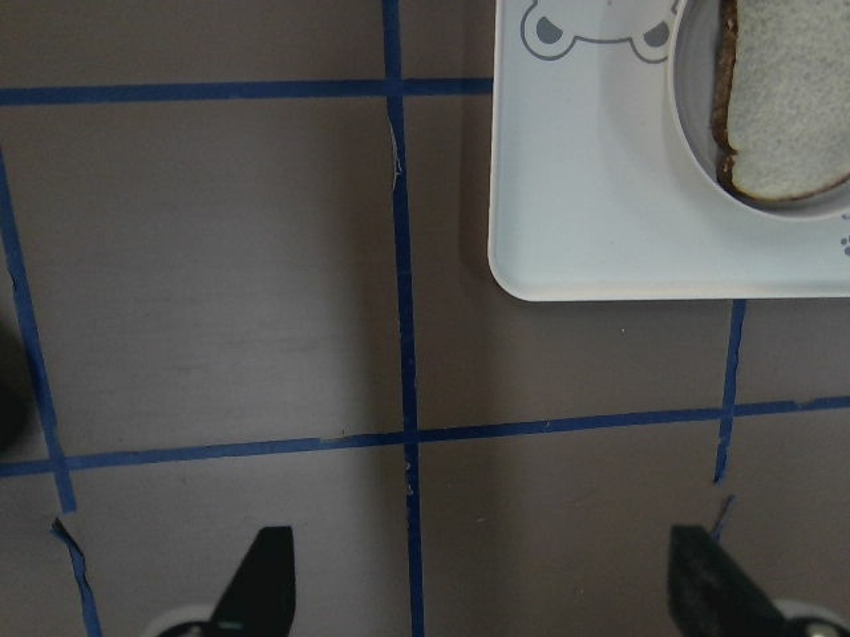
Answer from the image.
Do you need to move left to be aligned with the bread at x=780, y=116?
Nope.

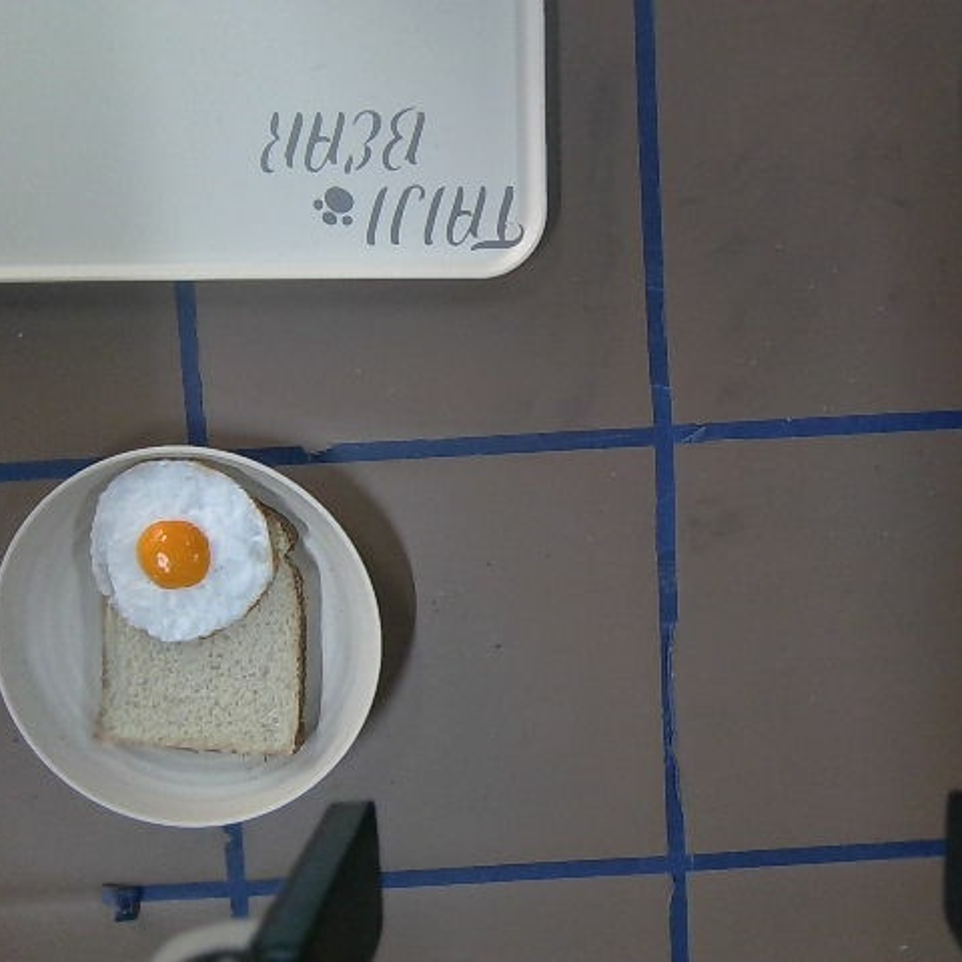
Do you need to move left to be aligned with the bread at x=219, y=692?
Yep.

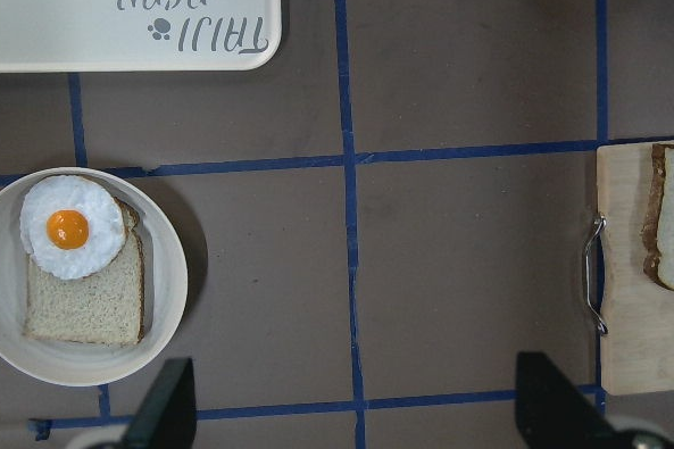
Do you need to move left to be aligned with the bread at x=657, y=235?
Nope.

